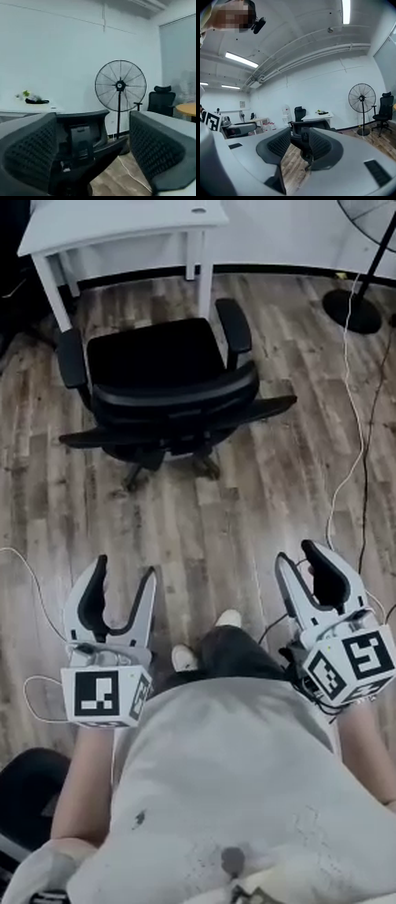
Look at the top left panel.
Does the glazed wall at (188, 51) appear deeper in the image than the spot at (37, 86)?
Yes
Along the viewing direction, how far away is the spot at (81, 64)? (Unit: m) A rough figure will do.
The camera is 2.56 meters from the spot at (81, 64).
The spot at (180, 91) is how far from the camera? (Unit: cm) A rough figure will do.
I'd estimate 309 centimeters.
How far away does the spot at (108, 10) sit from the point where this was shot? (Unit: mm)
Close to 2748 millimeters.
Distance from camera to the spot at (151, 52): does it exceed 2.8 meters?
Yes
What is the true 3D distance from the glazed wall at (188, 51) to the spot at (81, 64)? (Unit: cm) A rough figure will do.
The distance is about 240 centimeters.
